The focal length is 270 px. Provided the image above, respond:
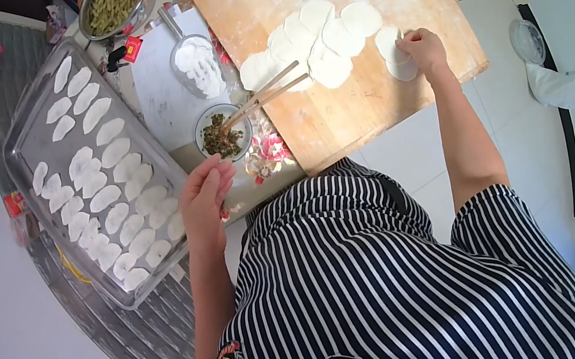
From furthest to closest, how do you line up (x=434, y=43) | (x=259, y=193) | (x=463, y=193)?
(x=259, y=193) → (x=434, y=43) → (x=463, y=193)

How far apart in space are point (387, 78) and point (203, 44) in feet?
1.29

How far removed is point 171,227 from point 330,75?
0.48m

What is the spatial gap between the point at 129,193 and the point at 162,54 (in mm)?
331

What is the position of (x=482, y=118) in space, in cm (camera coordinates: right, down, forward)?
(119.1, -38.9, 126.8)

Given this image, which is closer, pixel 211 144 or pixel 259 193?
pixel 211 144

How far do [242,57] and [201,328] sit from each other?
0.48 meters

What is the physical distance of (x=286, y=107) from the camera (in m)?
0.51

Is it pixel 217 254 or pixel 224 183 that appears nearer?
pixel 217 254

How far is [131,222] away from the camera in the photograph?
0.55m

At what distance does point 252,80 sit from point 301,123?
0.13 metres

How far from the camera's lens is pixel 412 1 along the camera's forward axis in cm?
43.9

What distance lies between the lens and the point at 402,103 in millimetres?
497

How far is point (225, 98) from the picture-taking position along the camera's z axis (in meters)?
0.54

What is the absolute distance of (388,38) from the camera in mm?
457

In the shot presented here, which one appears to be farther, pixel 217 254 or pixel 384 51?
pixel 384 51

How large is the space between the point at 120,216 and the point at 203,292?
0.36m

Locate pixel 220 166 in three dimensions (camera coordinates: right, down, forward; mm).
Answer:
(-108, -21, 413)

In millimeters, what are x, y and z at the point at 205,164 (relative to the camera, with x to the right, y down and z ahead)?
(-127, -23, 396)

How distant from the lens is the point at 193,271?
341 mm

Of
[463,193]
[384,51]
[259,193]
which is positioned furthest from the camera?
[259,193]

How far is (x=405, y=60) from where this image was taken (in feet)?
1.52

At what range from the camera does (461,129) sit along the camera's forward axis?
0.32m
